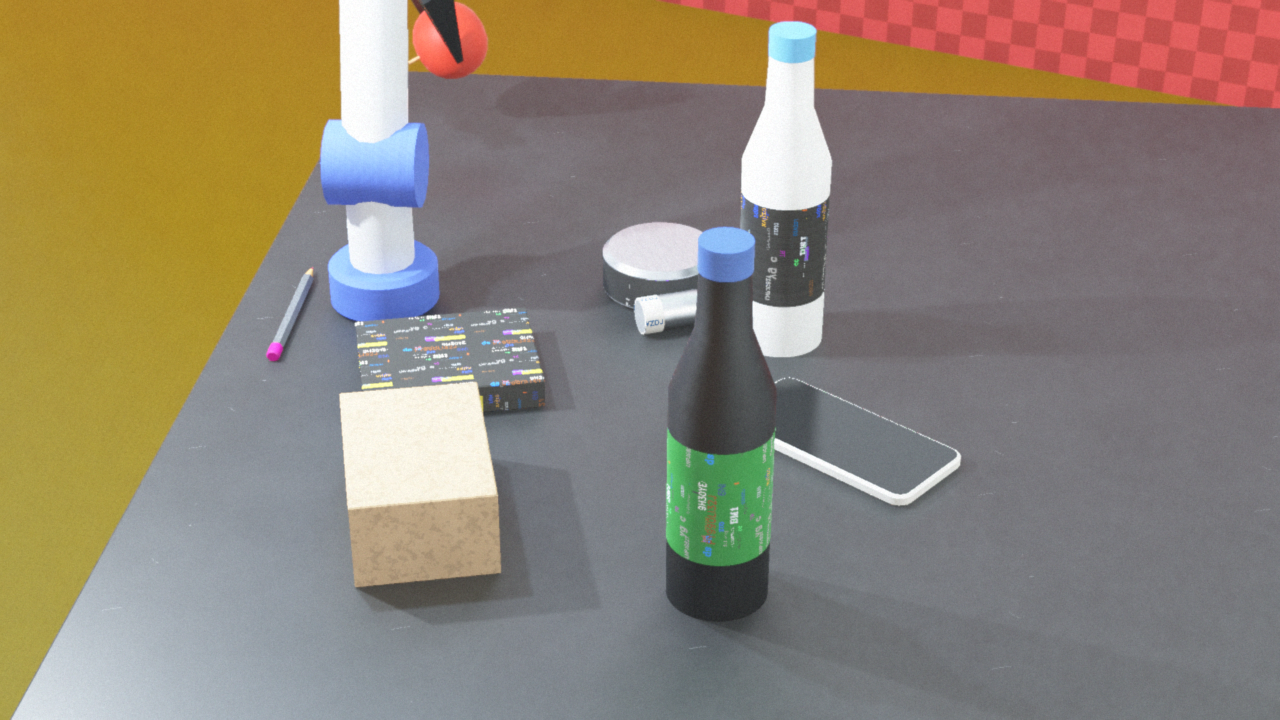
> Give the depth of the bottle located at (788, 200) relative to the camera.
1.34 m
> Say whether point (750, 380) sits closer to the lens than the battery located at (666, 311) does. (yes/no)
yes
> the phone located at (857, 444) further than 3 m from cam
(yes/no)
no
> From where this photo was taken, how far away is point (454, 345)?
1.38 m
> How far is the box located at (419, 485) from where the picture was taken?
1.17 m
